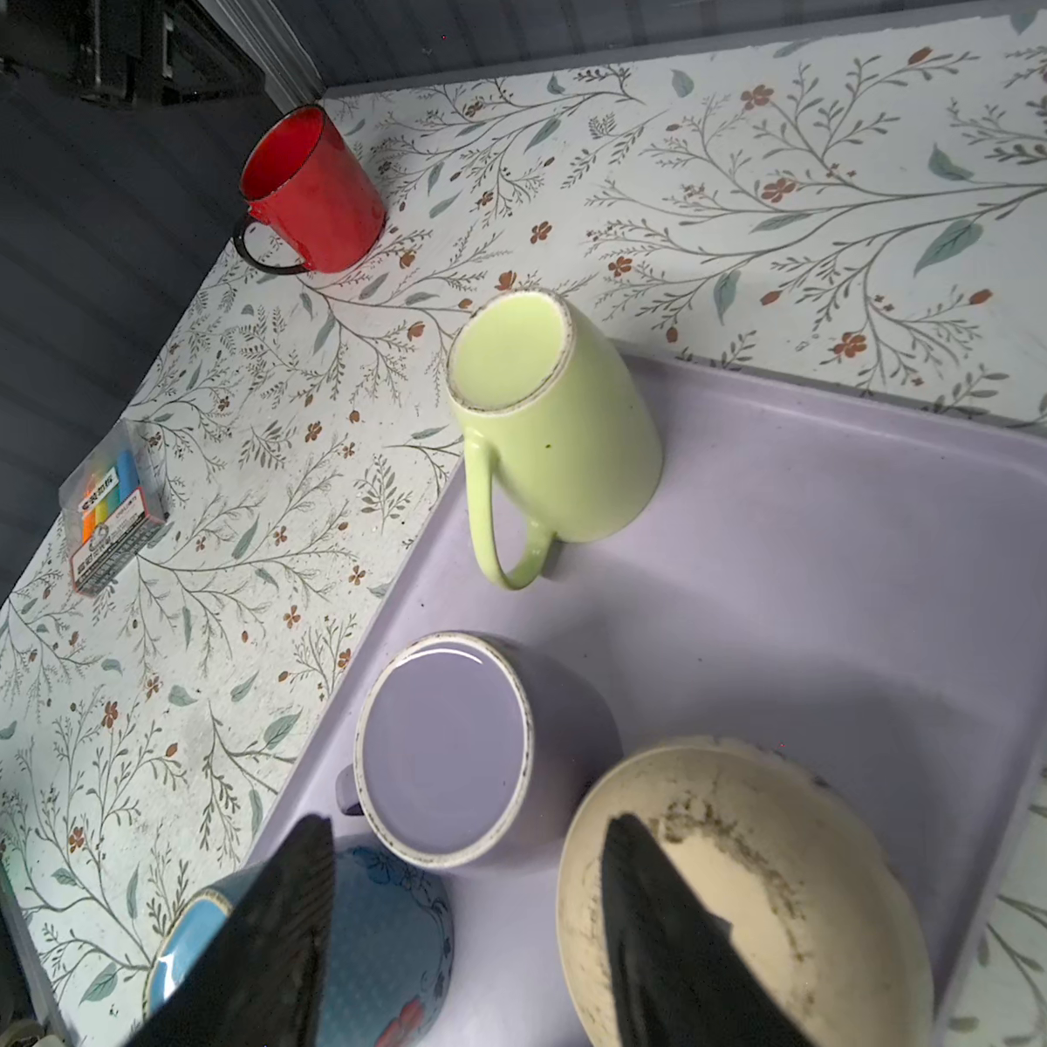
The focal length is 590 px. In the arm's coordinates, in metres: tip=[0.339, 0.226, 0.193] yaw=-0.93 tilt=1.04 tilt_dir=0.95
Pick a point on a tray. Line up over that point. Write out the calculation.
Tray: at (845, 598)
Spot straight below the gripper: (670, 847)
Offset right in the picture ≈ 0.084 m
Offset up in the picture ≈ 0.083 m
Picture right, in the arm's axes = (cos(yaw), sin(yaw)) = (cos(-0.93), sin(-0.93)) = (0.598, -0.802)
Picture up, in the arm's axes = (-sin(yaw), cos(yaw)) = (0.802, 0.598)
Move = offset right × picture right + offset up × picture up = 0.084 × (0.598, -0.802) + 0.083 × (0.802, 0.598) = (0.117, -0.018) m
Target = tip + move = (0.339, 0.226) + (0.117, -0.018) = (0.456, 0.208) m
Length of the move = √(0.117² + (-0.018)²) = 0.118 m
Lined up before the move (within 0.02 m)? 0.118 ≥ 0.02, so no
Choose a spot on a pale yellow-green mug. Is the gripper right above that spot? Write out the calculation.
Pale yellow-green mug: at (548, 408)
Spot straight below the gripper: (670, 847)
Offset right in the picture ≈ -0.004 m
Offset up in the picture ≈ 0.139 m
Picture right, in the arm's axes = (cos(yaw), sin(yaw)) = (cos(-0.93), sin(-0.93)) = (0.598, -0.802)
Picture up, in the arm's axes = (-sin(yaw), cos(yaw)) = (0.802, 0.598)
Move = offset right × picture right + offset up × picture up = -0.004 × (0.598, -0.802) + 0.139 × (0.802, 0.598) = (0.109, 0.086) m
Target = tip + move = (0.339, 0.226) + (0.109, 0.086) = (0.448, 0.312) m
Length of the move = √(0.109² + 0.086²) = 0.139 m
Lined up (within 0.02 m)? 0.139 ≥ 0.02, so no
